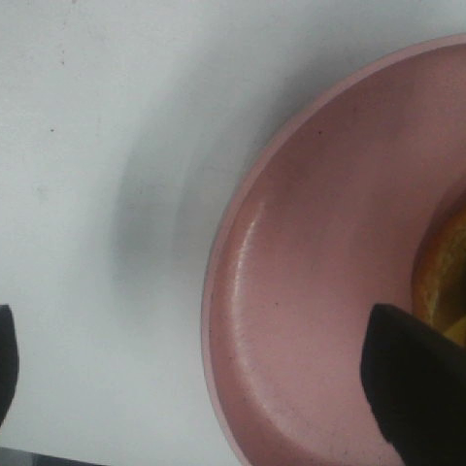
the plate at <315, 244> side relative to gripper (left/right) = right
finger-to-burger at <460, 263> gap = 0.122 metres
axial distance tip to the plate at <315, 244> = 0.081 metres
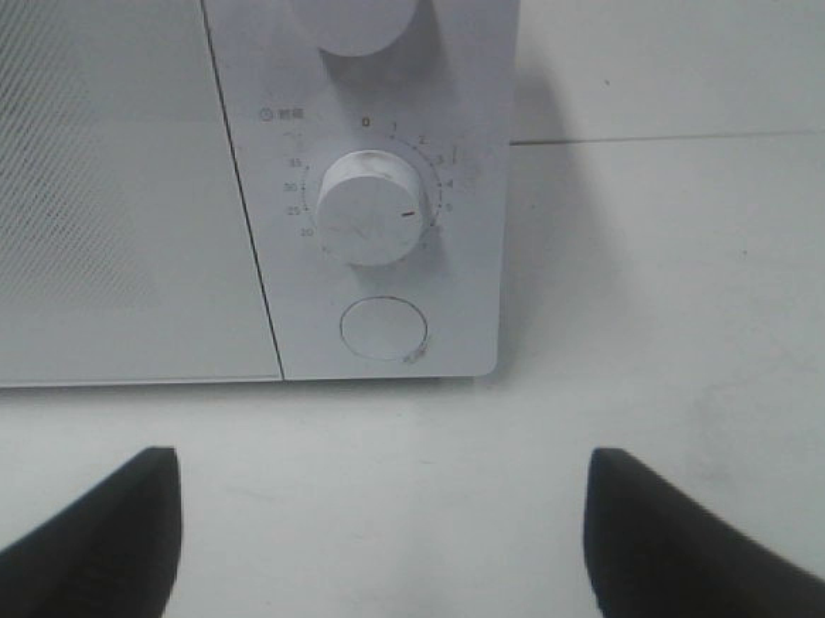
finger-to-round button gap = 0.169 metres
